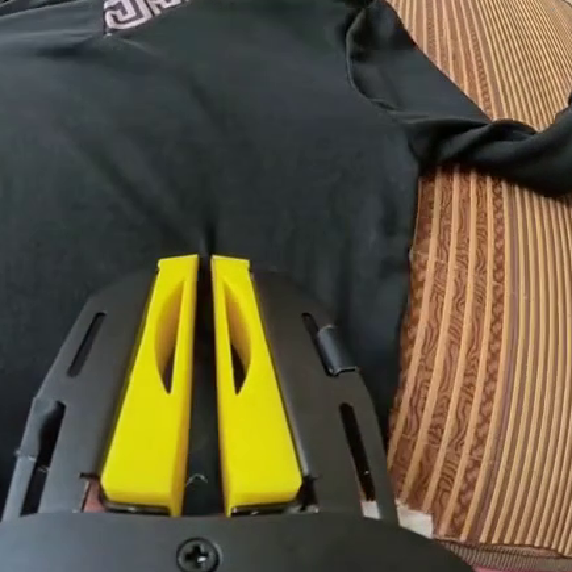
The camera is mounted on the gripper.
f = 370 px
How far is the point at (x=58, y=397) from the point at (x=447, y=397), in centimeters? Reply in plain English.
Answer: That's roughly 18.1 cm.
Taking depth into account, what's the distance between the point at (x=29, y=476) and the point at (x=236, y=564), in centimeters? Reply in plain English.
Answer: 4.2 cm
What's the length of the vector from the point at (x=443, y=97) to the point at (x=421, y=397), in centimeters? Reply in plain English.
Answer: Roughly 21.8 cm in a straight line.
How far away does the point at (x=29, y=476) sit from the point where this was shot, in centimeters? Reply in plain English.
Answer: Roughly 5.2 cm from the viewpoint.
How far away from the viewer does the point at (x=447, y=397) sit, in centimeters? Reply in plain English.
Answer: 18.3 cm.
When you look at this photo, can you tell me which of the two, the point at (x=236, y=564) or the point at (x=474, y=299), is positioned farther away from the camera that took it? Reply in plain English.
Answer: The point at (x=474, y=299) is further.
Which of the two, the point at (x=421, y=397) or the point at (x=58, y=397), is further from the camera? Reply in plain English.
Answer: The point at (x=421, y=397), by depth.
